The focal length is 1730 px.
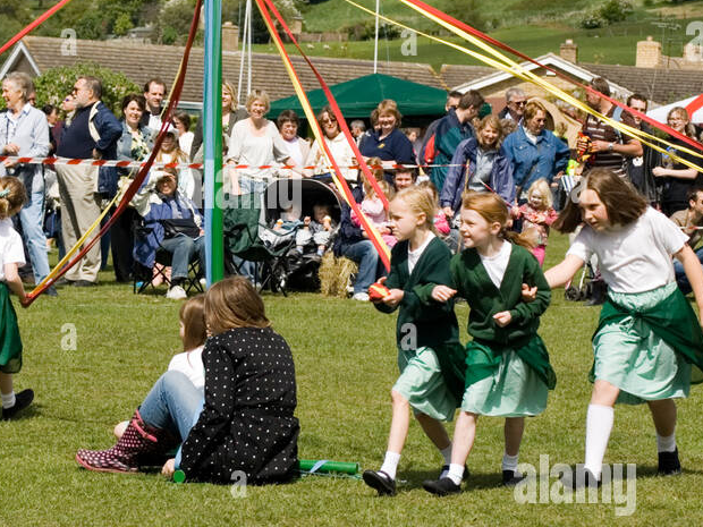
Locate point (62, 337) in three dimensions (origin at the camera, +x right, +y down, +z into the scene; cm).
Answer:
(-219, 56, 1307)

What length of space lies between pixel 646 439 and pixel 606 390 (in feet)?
5.76

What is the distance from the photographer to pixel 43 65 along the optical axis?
57788mm

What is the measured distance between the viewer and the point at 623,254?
840 centimetres

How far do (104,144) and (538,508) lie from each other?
10.0 meters

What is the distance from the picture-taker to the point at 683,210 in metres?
17.0

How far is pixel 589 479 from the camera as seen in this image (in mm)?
8249

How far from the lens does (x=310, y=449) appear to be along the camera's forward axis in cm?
924

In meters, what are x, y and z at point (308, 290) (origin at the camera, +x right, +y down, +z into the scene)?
(-0.41, 0.26, 16.87)

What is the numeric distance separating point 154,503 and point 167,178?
886 cm

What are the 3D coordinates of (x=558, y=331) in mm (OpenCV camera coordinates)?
(1666, 548, 14120)

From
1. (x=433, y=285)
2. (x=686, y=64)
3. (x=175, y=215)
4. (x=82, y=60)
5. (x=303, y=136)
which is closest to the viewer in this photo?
(x=433, y=285)

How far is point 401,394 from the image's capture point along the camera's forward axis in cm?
814

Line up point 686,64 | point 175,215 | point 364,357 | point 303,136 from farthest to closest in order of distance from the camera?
point 686,64 > point 303,136 > point 175,215 > point 364,357

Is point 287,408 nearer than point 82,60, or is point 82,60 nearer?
point 287,408

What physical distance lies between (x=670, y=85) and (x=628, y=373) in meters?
61.8

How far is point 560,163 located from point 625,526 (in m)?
9.42

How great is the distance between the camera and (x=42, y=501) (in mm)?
7872

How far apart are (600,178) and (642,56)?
217 ft

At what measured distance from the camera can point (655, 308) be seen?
8.36 metres

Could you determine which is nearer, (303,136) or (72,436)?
(72,436)

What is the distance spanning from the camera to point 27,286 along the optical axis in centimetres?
1586

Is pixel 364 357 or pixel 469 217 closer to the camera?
pixel 469 217
